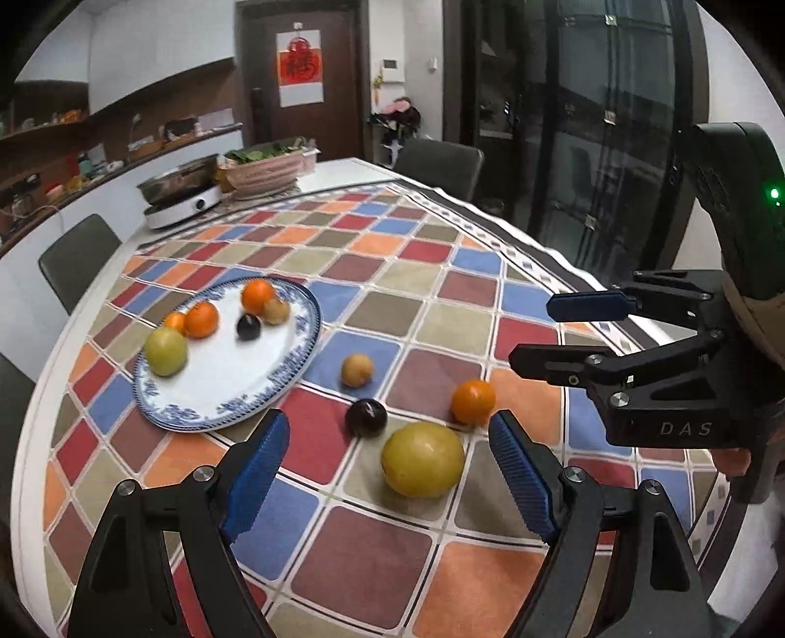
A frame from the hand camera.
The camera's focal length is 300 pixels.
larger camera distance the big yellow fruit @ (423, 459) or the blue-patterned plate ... the blue-patterned plate
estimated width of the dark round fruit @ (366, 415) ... 29 millimeters
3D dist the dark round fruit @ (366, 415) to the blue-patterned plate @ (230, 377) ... 138 millimeters
